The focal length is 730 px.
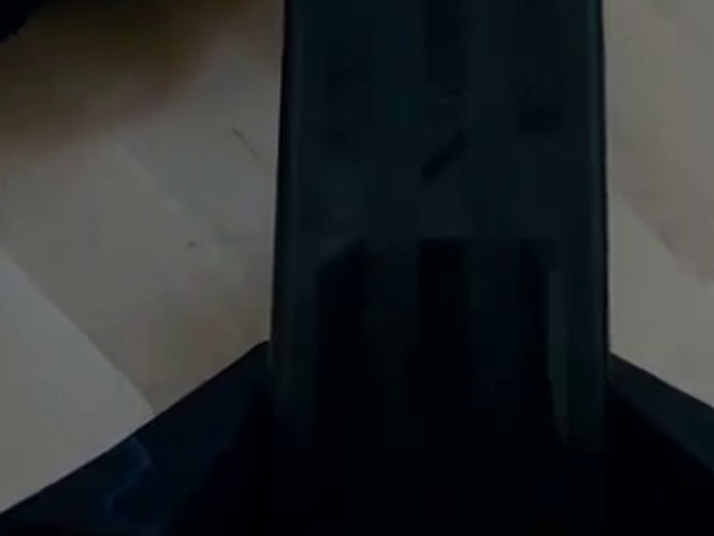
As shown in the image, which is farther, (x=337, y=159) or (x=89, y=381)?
(x=89, y=381)

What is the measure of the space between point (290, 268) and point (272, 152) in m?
0.119

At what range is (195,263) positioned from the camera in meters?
0.196

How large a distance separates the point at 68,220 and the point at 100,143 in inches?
0.87

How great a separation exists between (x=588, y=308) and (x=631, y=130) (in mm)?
121

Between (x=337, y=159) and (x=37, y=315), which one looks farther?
(x=37, y=315)

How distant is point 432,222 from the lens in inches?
3.21

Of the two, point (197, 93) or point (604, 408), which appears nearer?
point (604, 408)

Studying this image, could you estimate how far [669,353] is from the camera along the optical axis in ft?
0.601

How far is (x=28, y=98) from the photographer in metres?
0.195

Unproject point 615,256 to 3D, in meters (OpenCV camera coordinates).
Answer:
(0.065, -0.003, 0.185)

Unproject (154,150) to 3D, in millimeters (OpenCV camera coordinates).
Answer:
(-54, -32, 196)

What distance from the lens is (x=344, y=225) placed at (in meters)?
0.082

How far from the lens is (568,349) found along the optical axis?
0.080 meters

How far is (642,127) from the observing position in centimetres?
18.6

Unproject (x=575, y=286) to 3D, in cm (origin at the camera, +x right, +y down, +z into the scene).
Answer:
(2.4, 0.2, 8.1)

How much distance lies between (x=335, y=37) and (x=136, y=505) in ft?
0.176

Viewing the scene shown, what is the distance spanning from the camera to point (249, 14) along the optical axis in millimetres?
196

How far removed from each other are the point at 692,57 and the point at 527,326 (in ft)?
0.461

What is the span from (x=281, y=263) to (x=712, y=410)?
0.050 meters

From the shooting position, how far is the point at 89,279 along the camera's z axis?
19.5 cm
